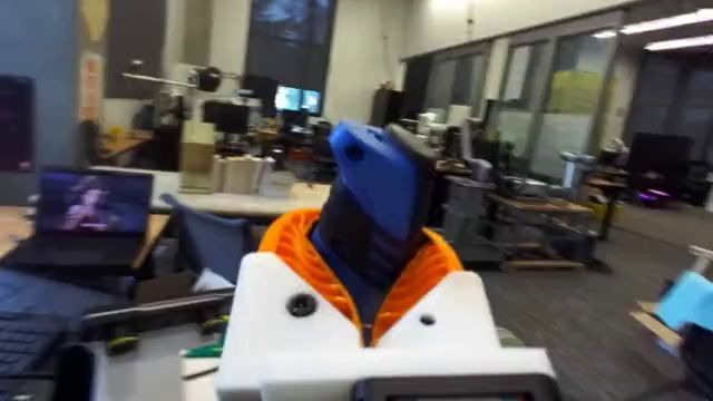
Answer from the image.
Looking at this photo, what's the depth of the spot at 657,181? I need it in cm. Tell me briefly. The spot at 657,181 lies at roughly 571.2 cm from the camera.
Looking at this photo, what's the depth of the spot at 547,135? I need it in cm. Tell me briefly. The spot at 547,135 lies at roughly 517.4 cm from the camera.
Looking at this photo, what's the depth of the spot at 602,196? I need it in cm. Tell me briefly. The spot at 602,196 lies at roughly 563.3 cm from the camera.
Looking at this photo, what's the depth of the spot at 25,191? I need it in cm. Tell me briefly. The spot at 25,191 lies at roughly 164.3 cm from the camera.
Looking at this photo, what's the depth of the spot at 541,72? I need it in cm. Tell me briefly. The spot at 541,72 lies at roughly 520.0 cm from the camera.
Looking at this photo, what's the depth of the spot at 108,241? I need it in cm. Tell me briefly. The spot at 108,241 lies at roughly 134.0 cm from the camera.
